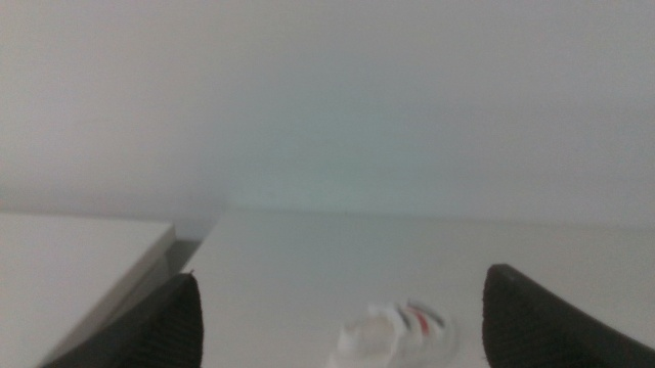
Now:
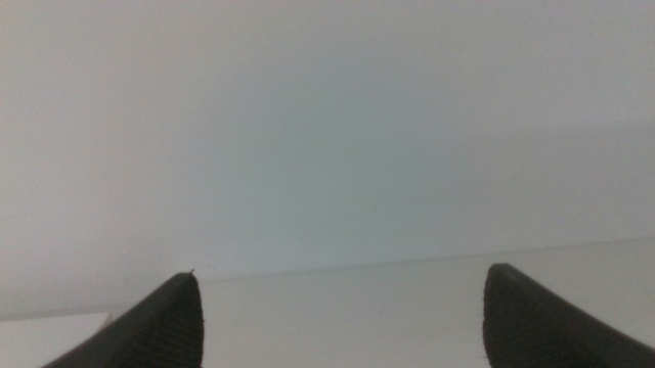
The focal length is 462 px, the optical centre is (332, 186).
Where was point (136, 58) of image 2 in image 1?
out of view
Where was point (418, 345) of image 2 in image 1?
[473, 289]
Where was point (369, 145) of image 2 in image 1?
[452, 81]
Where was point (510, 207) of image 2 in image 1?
[593, 169]
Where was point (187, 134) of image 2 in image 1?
[265, 45]
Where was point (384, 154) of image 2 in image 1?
[466, 93]
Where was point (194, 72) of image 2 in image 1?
out of view
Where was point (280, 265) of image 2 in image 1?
[339, 194]
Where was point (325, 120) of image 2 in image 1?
[410, 47]
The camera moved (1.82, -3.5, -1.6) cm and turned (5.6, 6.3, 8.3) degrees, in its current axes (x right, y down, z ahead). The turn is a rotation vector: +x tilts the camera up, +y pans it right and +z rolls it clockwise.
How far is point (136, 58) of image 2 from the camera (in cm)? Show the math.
In image 1: out of view, so can't triangulate
Estimated depth ≈ 57.6 cm
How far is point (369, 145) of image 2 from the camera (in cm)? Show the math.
In image 1: (452, 81)
Lens distortion: small
With the camera's turn undone = (452, 81) rotated by (-5.6, -6.3, -8.3) degrees = (385, 117)
Disparity in y = 117 - 145 = -28 px
Pixels from centre = 117 - 186 = -69 px
Depth = (focal length × move down - pixels from centre × move ahead) / disparity = (462 × (-3.5) - (-69) × (-1.6)) / (-28) = (-1617 - 110.4) / (-28) = -1727.4 / (-28) = 61.7 cm
